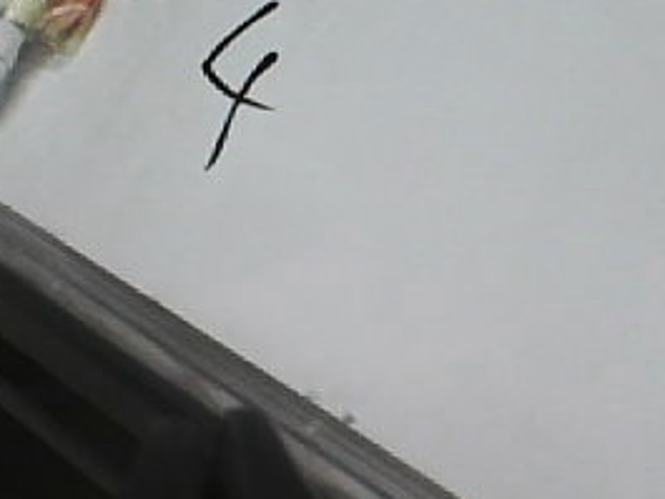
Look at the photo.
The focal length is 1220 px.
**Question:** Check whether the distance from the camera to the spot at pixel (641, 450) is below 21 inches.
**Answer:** yes

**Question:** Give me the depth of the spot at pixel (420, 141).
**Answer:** about 14.5 inches

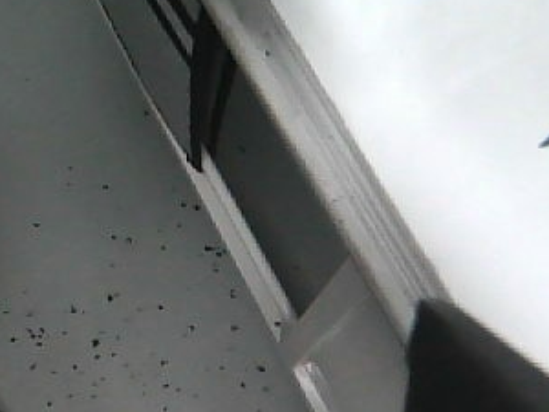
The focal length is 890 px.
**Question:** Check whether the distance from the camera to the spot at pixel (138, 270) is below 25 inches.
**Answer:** no

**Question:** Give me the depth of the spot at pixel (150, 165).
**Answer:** about 44.2 inches

